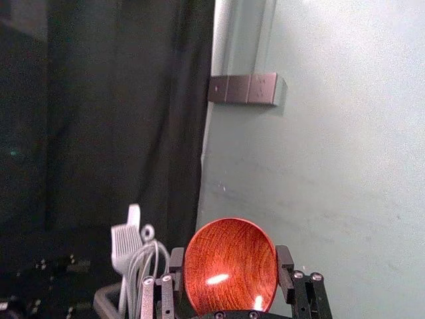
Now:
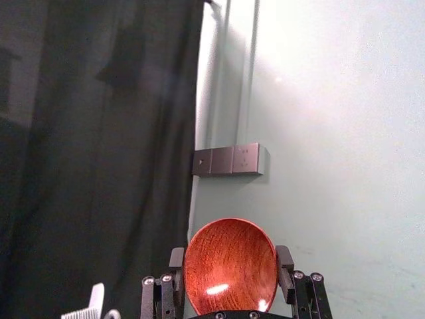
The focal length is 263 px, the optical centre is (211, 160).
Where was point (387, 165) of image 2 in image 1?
[405, 106]
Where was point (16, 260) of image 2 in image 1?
[52, 173]
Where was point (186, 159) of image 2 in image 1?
[202, 85]
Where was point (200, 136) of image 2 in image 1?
[217, 59]
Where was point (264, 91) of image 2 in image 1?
[290, 12]
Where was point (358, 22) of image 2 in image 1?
out of view
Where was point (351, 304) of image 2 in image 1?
[342, 227]
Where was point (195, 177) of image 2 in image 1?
[210, 103]
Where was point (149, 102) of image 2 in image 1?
[164, 20]
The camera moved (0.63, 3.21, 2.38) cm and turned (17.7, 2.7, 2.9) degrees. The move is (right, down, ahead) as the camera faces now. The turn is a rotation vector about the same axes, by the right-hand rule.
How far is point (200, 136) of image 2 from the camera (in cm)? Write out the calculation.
Match in image 1: (217, 59)
Lens distortion: small
With the camera's turn undone = (217, 59) rotated by (-17.7, -2.7, -2.9) degrees = (202, 145)
Parallax in y = 145 - 136 = 9 px, too small to triangulate
Depth ≈ 93.7 cm
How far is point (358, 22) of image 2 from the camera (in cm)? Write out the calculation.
Match in image 1: out of view, so can't triangulate
Depth ≈ 66.8 cm
